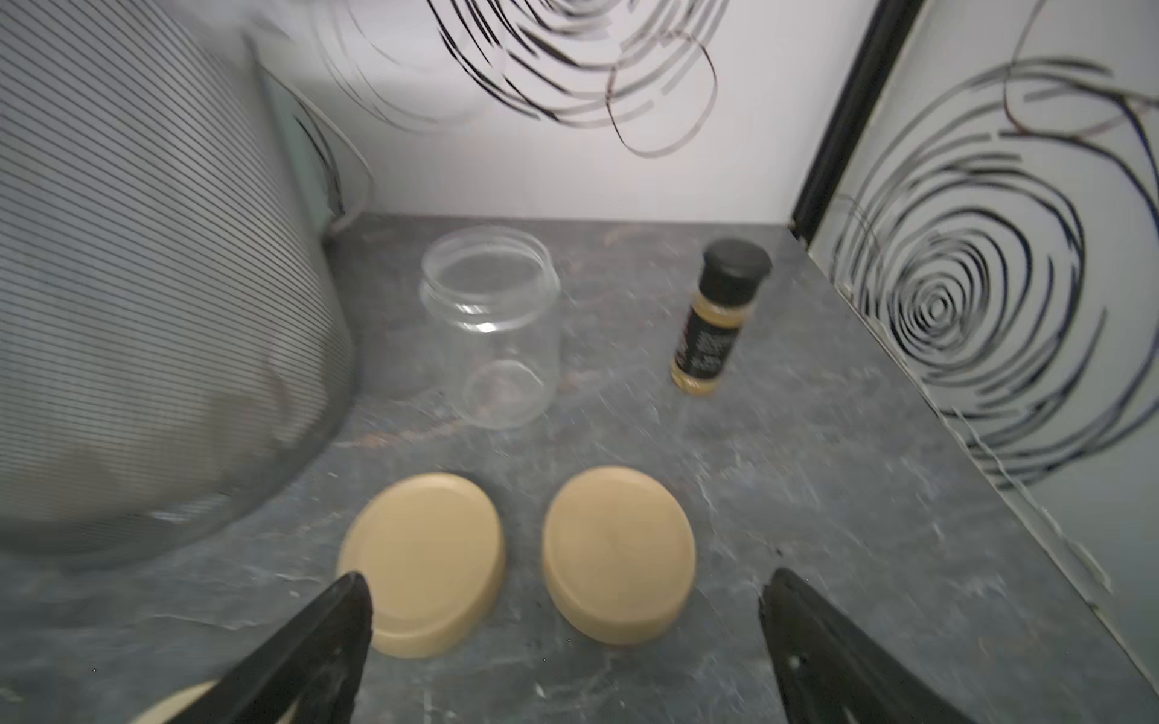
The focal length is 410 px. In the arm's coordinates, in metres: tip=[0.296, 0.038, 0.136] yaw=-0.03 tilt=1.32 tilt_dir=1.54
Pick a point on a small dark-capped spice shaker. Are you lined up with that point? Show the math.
Small dark-capped spice shaker: at (738, 265)
Spot straight below the gripper: (565, 717)
Gap right in the image: about 0.103 m
Gap up in the image: about 0.183 m
Image right, in the arm's axes = (cos(yaw), sin(yaw)) = (cos(-0.03), sin(-0.03)) = (1.000, -0.030)
Image up, in the arm's axes = (-sin(yaw), cos(yaw)) = (0.030, 1.000)
Move = gap right * image right + gap up * image up = 0.103 * (1.000, -0.030) + 0.183 * (0.030, 1.000) = (0.108, 0.180) m
Target = tip + move = (0.296, 0.038) + (0.108, 0.180) = (0.404, 0.218) m
Length of the move = sqrt(0.108^2 + 0.180^2) = 0.210 m
Lined up (within 0.02 m)? 0.210 >= 0.02, so no
